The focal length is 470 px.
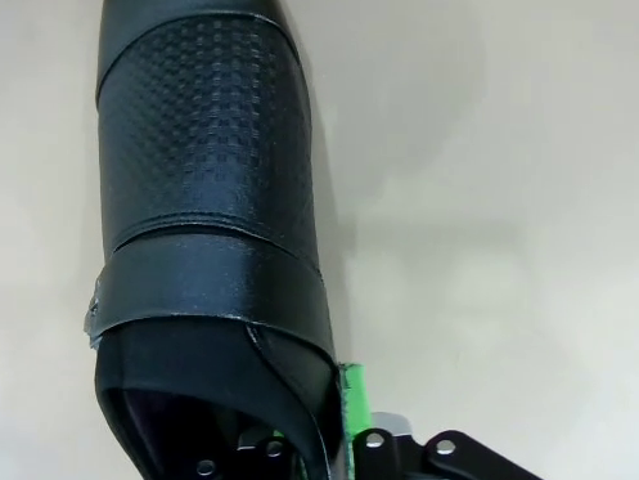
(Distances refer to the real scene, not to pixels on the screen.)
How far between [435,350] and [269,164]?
127 millimetres

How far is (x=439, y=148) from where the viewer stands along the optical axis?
18.6 cm

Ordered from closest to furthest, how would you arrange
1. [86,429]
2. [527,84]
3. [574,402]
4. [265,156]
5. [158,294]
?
1. [158,294]
2. [265,156]
3. [527,84]
4. [574,402]
5. [86,429]

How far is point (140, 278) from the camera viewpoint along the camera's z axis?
4.16 inches

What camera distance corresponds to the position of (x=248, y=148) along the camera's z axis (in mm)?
126

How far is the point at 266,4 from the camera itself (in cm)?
14.8

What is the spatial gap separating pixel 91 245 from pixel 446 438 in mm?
185

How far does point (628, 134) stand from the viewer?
17.6cm

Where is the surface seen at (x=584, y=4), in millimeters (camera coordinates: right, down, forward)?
(116, -103, 165)

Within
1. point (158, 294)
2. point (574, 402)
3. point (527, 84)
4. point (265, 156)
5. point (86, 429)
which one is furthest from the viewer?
point (86, 429)

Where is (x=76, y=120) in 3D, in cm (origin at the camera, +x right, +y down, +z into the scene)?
(-11.5, -5.6, 19.7)

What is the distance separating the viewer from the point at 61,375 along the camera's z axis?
232mm

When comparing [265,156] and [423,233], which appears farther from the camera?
[423,233]

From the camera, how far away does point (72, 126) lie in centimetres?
19.8

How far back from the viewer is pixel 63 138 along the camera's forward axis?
0.200 metres

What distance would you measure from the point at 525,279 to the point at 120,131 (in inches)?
6.84

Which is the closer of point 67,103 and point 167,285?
point 167,285

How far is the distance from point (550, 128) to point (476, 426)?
0.483ft

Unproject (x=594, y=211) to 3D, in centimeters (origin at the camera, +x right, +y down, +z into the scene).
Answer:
(12.3, -1.3, 18.6)

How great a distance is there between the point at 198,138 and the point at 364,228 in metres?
0.093

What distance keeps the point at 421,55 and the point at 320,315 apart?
11.6cm

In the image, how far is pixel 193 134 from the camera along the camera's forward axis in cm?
12.4

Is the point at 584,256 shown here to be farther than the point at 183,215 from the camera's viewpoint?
Yes
